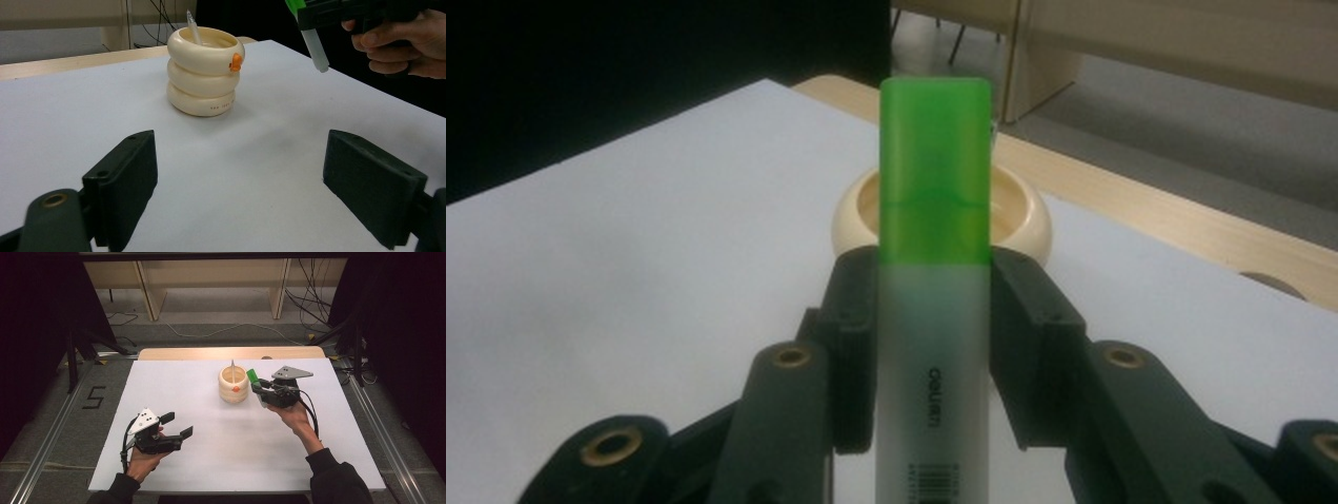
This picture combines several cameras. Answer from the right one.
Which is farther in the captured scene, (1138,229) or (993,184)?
(1138,229)

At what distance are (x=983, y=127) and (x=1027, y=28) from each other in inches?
68.12

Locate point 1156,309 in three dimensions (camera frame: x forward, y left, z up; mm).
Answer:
(285, -165, -36)

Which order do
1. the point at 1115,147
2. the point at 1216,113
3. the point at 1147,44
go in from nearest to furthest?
the point at 1147,44 < the point at 1115,147 < the point at 1216,113

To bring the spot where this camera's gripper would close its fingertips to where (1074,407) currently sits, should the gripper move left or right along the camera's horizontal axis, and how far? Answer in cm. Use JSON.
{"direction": "right", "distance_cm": 1.9}

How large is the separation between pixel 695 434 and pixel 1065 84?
2288 mm

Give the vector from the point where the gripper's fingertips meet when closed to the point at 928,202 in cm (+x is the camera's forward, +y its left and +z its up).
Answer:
(-3.3, 0.2, 1.5)

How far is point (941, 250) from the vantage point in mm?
79

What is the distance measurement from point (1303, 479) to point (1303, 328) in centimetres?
29.3

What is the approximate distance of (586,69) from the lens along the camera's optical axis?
0.825 m

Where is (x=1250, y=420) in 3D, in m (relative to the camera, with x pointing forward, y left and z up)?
(0.230, -0.182, -0.086)

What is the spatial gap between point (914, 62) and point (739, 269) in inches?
87.08

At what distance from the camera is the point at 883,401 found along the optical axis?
82mm

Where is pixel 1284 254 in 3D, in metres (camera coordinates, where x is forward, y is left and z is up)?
(0.345, -0.299, -0.002)

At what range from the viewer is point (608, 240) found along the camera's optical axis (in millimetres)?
350

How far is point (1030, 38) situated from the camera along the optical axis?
1.586m

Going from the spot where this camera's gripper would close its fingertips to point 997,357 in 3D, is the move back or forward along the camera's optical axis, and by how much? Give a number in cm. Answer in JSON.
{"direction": "back", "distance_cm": 2.9}

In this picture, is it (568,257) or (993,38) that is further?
(993,38)

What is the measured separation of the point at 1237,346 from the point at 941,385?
26.8 centimetres

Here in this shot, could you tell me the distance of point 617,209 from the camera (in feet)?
1.245

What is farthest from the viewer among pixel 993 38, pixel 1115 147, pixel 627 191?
pixel 993 38

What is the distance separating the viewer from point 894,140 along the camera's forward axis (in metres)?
0.080

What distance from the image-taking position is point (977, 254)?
8.0 centimetres

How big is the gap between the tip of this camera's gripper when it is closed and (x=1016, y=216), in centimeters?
11.2

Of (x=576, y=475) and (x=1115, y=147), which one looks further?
(x=1115, y=147)

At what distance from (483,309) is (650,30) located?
0.789m

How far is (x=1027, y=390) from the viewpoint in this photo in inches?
2.81
